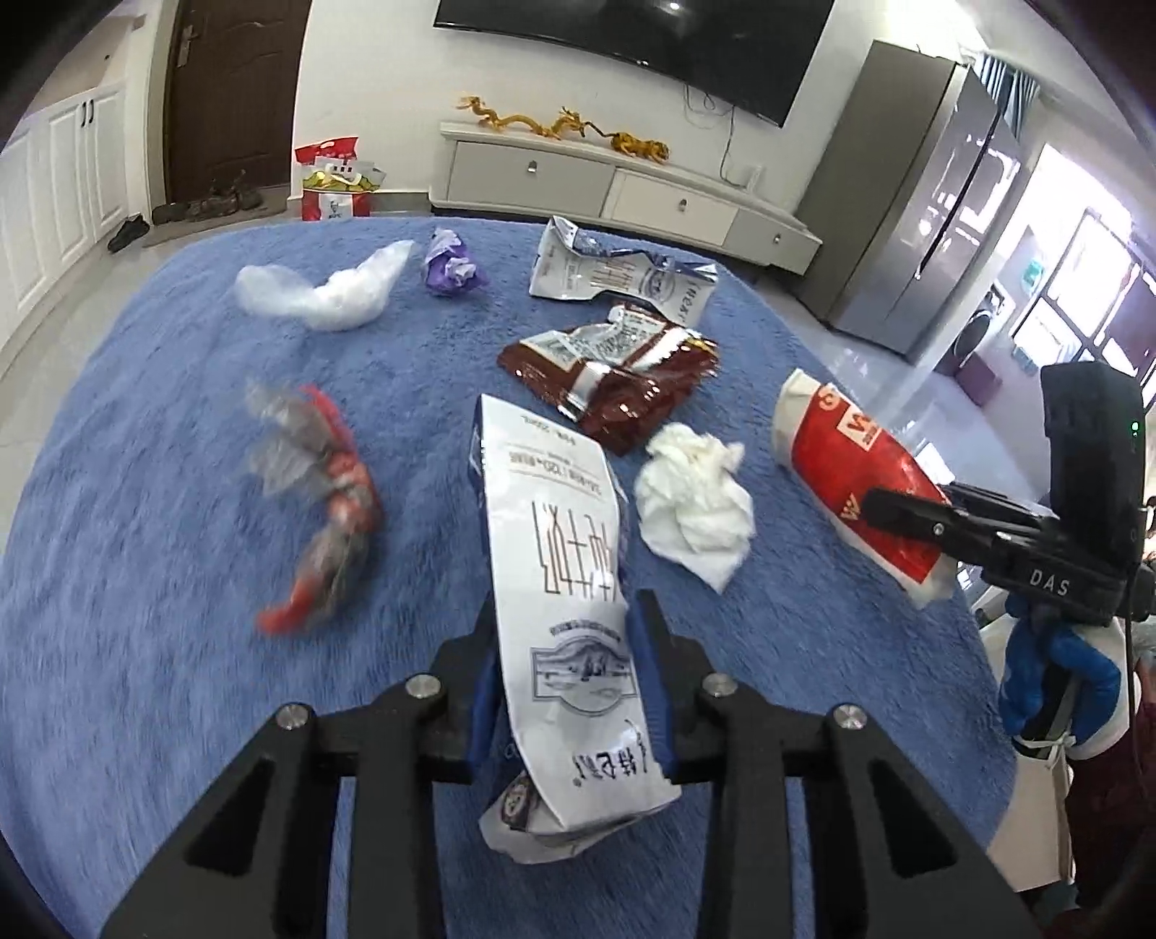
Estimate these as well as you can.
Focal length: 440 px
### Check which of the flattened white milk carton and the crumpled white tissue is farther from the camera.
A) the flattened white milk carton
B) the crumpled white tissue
B) the crumpled white tissue

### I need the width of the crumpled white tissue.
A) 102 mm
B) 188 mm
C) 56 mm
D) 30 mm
C) 56 mm

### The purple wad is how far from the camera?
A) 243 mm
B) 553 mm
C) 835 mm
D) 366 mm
A) 243 mm

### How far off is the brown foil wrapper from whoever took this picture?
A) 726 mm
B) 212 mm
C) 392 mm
B) 212 mm

